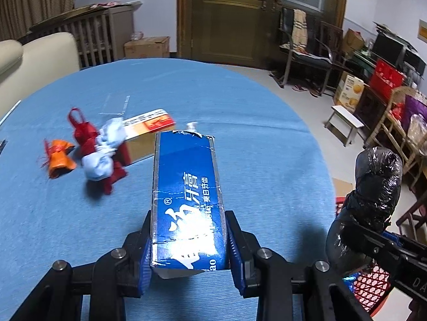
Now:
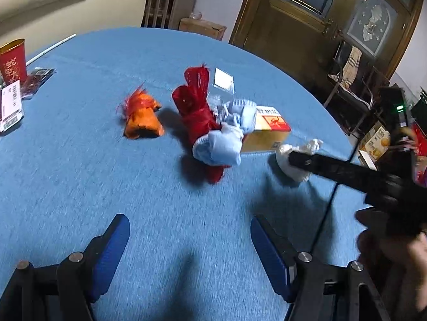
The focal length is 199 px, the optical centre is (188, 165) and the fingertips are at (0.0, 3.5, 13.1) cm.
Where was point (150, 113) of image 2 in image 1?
[61, 155]
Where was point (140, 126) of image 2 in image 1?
[54, 168]
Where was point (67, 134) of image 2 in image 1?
[18, 188]
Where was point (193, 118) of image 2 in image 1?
[84, 149]
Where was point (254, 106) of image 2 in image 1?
[121, 120]
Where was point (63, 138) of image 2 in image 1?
[16, 192]
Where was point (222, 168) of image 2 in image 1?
[107, 181]
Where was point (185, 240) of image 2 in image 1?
[88, 243]
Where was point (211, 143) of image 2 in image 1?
[84, 165]
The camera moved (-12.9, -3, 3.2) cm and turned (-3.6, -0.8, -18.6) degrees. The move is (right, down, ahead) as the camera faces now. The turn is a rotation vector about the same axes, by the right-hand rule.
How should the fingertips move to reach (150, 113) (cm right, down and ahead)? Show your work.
Match in image 1: (61, 155)
Lens distortion: too large to triangulate
Depth by eye ≈ 22.6 cm
Right of the camera ≈ -4.5 cm
Down from the camera ≈ -6.1 cm
Offset = (right, down, depth) - fingertips = (-4.5, -6.1, 22.6) - (0.0, 3.5, 13.1) = (-4.5, -9.6, 9.5) cm
Is that point where the fingertips would close? no
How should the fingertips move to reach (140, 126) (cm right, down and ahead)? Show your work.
Match in image 1: (54, 168)
Lens distortion: too large to triangulate
Depth by eye ≈ 21.4 cm
Right of the camera ≈ -5.4 cm
Down from the camera ≈ -4.3 cm
Offset = (right, down, depth) - fingertips = (-5.4, -4.3, 21.4) - (0.0, 3.5, 13.1) = (-5.4, -7.8, 8.3) cm
Is that point where the fingertips would close? no
